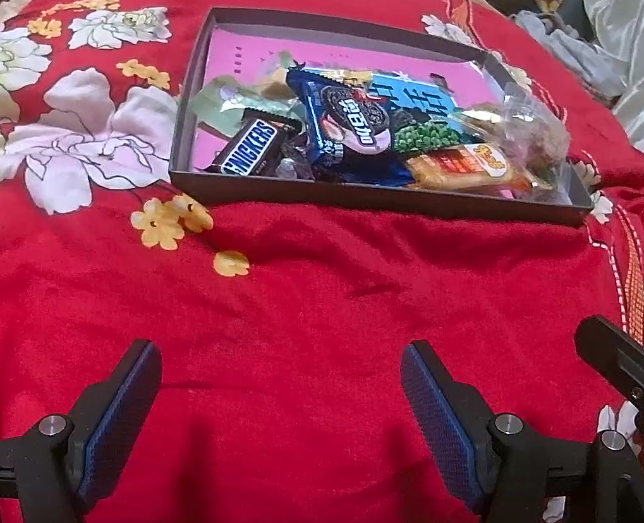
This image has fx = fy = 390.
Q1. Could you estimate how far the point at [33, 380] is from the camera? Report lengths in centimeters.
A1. ~14.2 centimeters

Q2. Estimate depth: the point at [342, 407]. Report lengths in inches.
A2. ~6.8 inches

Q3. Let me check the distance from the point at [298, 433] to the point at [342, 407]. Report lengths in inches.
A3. ~1.0 inches

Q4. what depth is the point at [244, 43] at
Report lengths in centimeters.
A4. ~31.1 centimeters

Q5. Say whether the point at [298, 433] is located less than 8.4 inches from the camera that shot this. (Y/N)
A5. Y

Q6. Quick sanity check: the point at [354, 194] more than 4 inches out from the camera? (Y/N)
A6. Y

